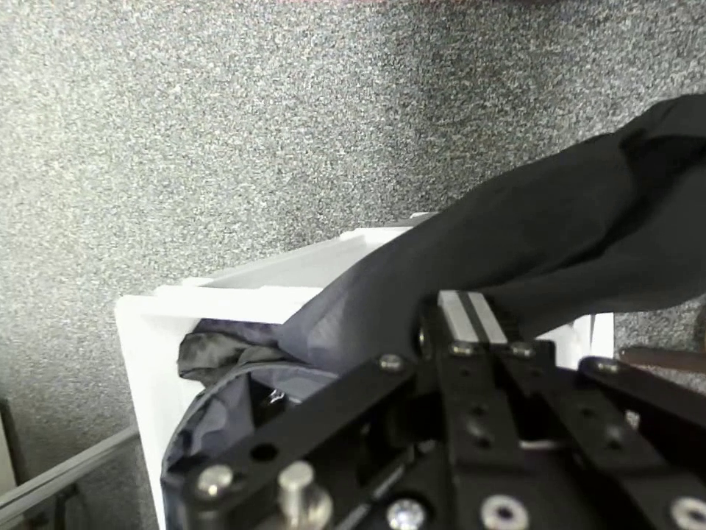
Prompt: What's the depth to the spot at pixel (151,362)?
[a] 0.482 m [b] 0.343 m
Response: [a]

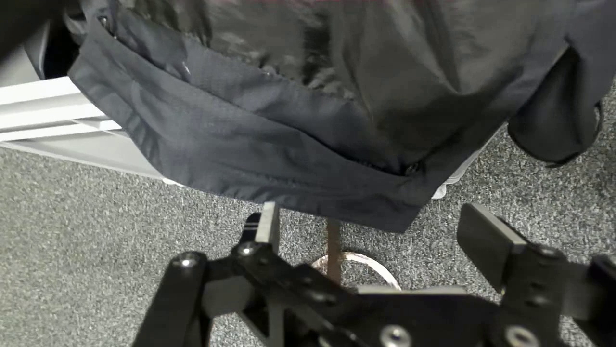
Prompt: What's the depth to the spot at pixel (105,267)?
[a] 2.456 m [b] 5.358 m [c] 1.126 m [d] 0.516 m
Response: [c]

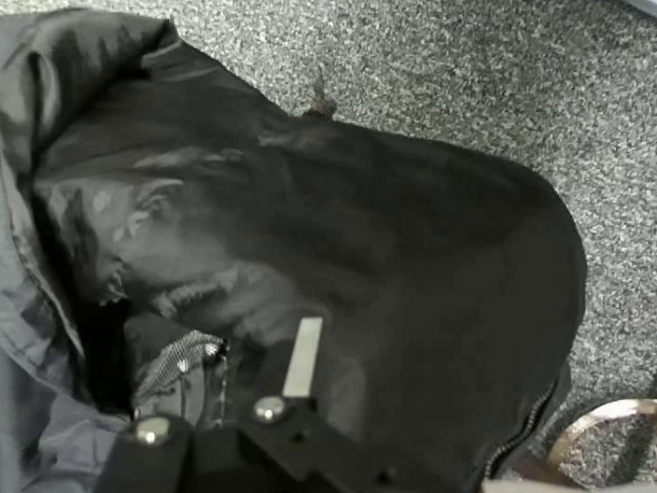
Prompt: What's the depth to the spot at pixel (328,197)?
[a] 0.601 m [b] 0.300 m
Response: [b]

